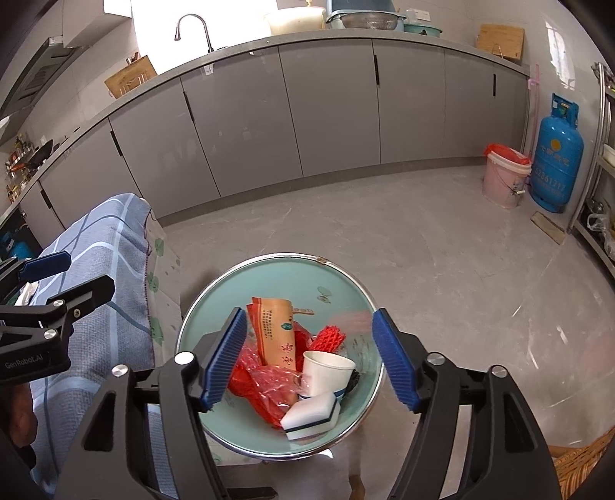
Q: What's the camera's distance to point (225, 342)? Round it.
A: 8 cm
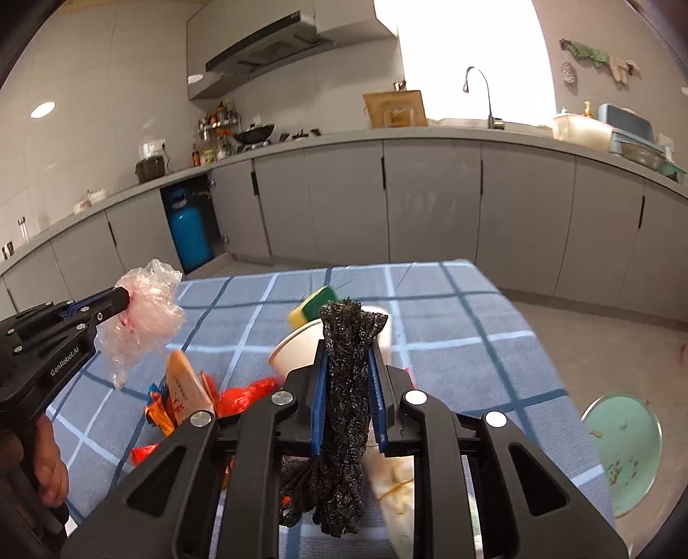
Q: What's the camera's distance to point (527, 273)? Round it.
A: 100 cm
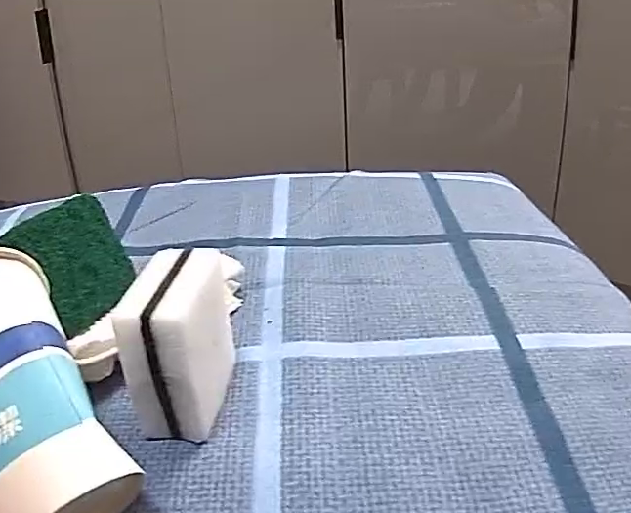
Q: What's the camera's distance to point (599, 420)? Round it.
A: 21 cm
